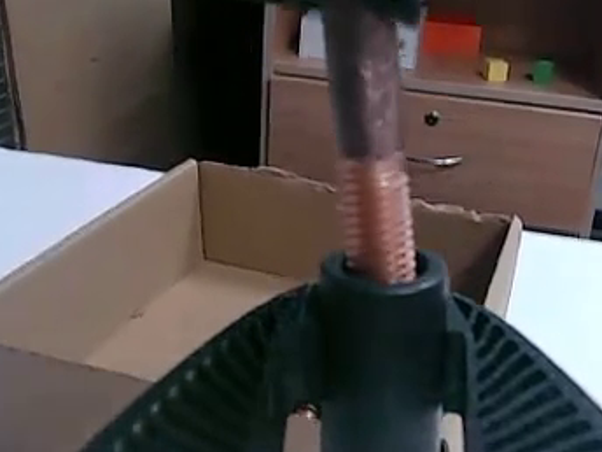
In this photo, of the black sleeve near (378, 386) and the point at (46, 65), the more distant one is the point at (46, 65).
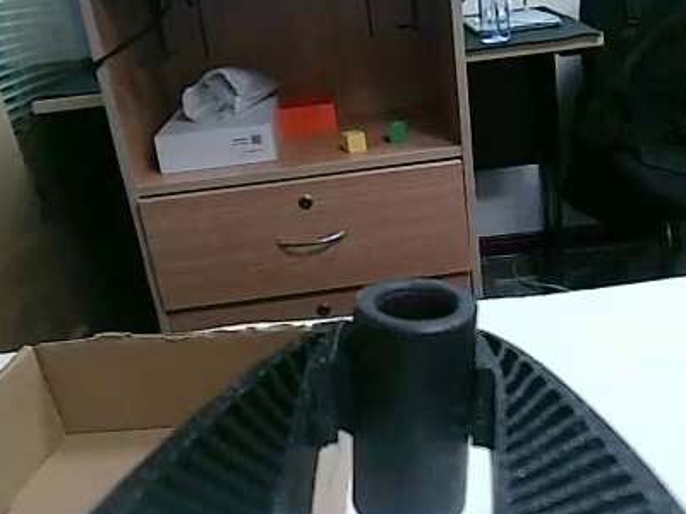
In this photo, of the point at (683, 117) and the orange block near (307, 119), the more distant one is the point at (683, 117).
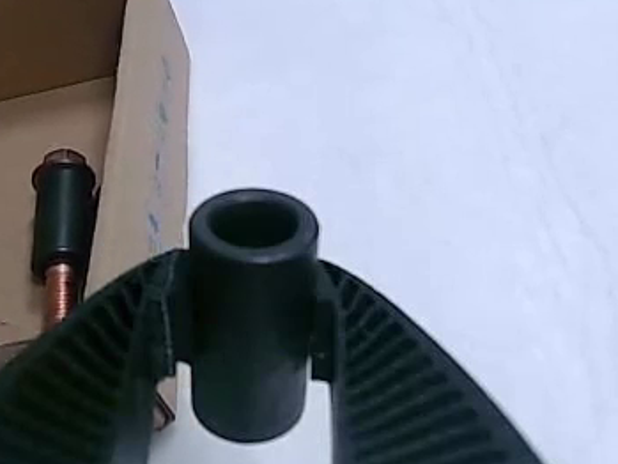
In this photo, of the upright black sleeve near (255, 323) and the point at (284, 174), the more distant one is the point at (284, 174).
